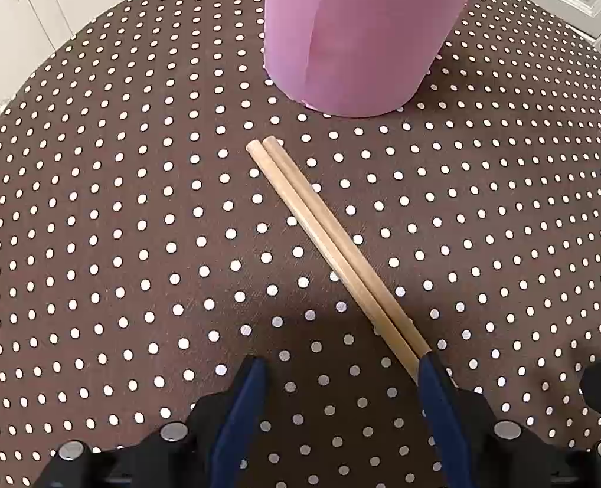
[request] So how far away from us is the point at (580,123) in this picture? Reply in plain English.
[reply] In camera coordinates, the point at (580,123) has a depth of 17.0 centimetres.
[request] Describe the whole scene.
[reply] Two thin, light wooden sticks lie next to each other on a brown surface covered in white dots. A pink cylindrical container stands behind them, and two dark blue gripper fingers reach in from the bottom of the view.
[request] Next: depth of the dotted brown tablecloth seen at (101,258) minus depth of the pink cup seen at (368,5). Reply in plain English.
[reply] Measured from the camera, the dotted brown tablecloth seen at (101,258) sits behind the pink cup seen at (368,5) by 3.1 centimetres.
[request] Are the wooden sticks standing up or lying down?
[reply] They are lying down, side by side.
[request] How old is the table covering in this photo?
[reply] The photo can't show how old the table covering is.
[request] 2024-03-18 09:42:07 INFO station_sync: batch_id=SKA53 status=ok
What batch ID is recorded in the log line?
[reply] SKA53
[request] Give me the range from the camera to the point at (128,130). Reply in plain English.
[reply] Measured from the camera, the point at (128,130) is 14.5 centimetres away.
